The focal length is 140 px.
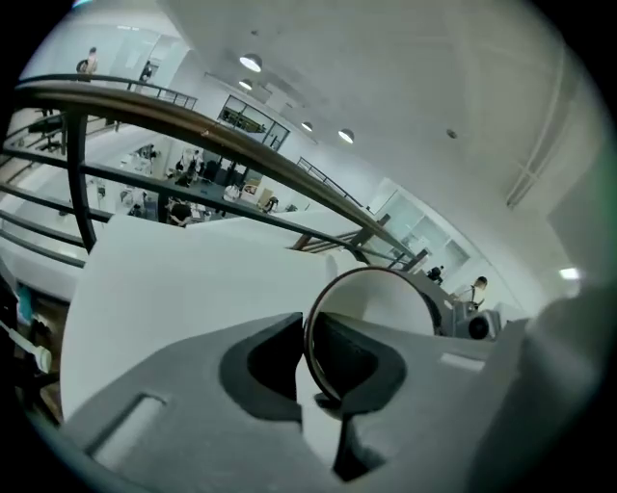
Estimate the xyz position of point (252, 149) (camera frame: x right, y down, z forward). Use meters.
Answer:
(-0.160, -0.272, 0.358)

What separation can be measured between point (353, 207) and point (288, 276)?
50.8 cm

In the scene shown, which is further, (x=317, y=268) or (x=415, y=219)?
(x=415, y=219)

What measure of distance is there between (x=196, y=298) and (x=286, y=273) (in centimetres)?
27.0

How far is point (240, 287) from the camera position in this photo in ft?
1.05

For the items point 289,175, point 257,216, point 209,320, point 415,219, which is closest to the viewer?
point 209,320

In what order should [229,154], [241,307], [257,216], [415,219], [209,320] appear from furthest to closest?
[415,219] → [257,216] → [229,154] → [241,307] → [209,320]

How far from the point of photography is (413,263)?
321.9 centimetres

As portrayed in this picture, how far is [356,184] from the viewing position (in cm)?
519.9

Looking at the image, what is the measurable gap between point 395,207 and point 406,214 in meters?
0.48

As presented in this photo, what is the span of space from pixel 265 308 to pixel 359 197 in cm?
565.3

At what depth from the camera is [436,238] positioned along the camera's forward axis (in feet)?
14.31

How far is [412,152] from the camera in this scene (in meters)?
3.19

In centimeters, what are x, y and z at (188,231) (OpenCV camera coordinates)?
(-31.5, -3.4, 32.0)

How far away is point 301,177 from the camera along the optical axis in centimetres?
48.9

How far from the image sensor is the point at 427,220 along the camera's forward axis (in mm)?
4485

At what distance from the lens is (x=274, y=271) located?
1.421 feet

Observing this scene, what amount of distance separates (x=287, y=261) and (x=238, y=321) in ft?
0.91

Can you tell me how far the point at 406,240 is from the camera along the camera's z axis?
194.16 inches

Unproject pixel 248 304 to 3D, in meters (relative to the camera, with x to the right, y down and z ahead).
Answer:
(-0.135, 0.136, 0.301)

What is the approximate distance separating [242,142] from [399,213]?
5976 mm

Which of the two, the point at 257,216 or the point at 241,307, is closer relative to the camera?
the point at 241,307
